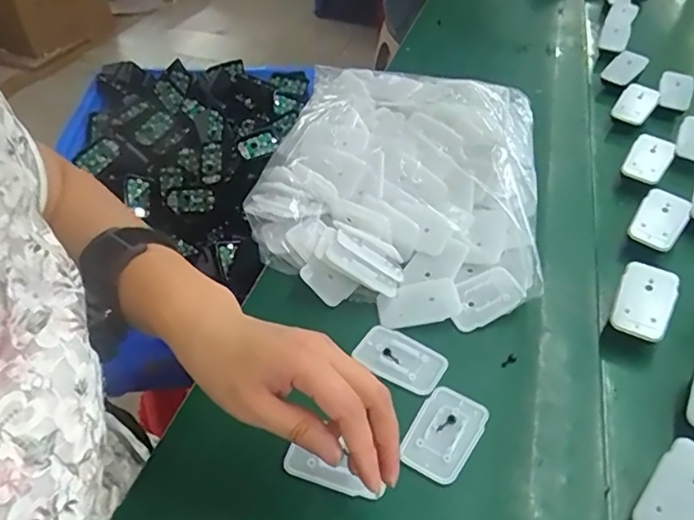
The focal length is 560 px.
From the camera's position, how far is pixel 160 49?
2.319m

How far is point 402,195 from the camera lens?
534 mm

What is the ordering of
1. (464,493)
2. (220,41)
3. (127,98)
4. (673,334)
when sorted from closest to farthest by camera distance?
(464,493) → (673,334) → (127,98) → (220,41)

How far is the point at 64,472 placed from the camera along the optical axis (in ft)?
0.778

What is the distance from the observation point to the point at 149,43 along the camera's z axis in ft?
7.624

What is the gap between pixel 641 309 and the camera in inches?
17.55

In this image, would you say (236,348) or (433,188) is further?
(433,188)

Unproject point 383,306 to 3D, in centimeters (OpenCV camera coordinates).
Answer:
(3.1, 3.9, 47.0)

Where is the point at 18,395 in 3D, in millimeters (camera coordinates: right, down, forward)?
(-131, 54, 231)

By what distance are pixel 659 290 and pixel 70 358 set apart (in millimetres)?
429

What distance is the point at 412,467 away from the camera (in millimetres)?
371

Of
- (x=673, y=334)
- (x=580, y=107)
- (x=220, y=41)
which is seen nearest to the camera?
(x=673, y=334)

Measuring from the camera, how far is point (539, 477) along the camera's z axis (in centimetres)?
36.5

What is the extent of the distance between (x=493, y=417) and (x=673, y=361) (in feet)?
0.541

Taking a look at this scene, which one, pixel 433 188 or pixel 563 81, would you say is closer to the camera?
pixel 433 188

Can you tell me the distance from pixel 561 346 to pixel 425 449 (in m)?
0.151

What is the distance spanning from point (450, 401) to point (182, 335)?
7.82 inches

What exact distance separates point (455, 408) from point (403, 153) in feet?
0.834

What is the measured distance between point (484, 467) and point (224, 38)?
209.3cm

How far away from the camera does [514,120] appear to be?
598 millimetres

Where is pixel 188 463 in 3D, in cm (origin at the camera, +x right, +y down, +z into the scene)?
(-10.0, 12.9, 35.8)

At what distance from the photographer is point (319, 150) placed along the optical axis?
1.826 feet

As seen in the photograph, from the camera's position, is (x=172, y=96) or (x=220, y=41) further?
(x=220, y=41)
